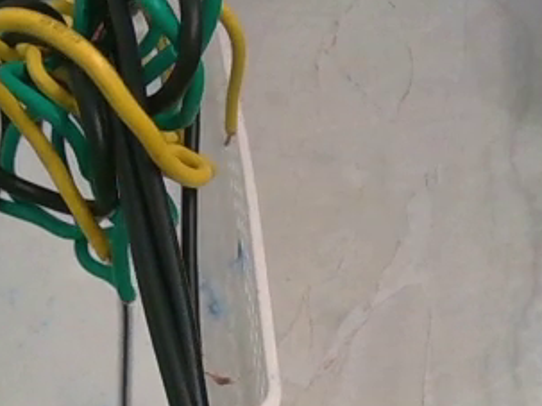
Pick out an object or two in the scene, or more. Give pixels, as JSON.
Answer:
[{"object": "black cable", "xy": [174, 353]}]

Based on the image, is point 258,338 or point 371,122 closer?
point 258,338

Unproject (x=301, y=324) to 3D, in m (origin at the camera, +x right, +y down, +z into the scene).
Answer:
(0.017, 0.069, 0.396)

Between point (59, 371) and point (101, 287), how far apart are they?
57 millimetres

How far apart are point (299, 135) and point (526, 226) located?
15.5 cm

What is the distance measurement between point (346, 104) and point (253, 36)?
0.10 m

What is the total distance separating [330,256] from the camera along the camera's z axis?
42.3cm

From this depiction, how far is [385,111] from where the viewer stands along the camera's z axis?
495 mm

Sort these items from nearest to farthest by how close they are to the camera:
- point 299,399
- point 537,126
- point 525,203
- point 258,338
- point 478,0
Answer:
1. point 258,338
2. point 299,399
3. point 525,203
4. point 537,126
5. point 478,0

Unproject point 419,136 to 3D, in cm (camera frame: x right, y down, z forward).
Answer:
(9.8, -4.3, 48.0)

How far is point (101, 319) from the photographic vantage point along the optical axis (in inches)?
15.59

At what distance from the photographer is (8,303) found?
0.40m

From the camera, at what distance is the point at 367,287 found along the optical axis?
41.0 cm

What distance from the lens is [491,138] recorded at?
18.83 inches

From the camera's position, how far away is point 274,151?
0.47 meters

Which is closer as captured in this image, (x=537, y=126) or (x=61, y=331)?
(x=61, y=331)

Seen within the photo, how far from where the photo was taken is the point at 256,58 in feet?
1.75

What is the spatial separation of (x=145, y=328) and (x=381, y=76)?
0.827 ft
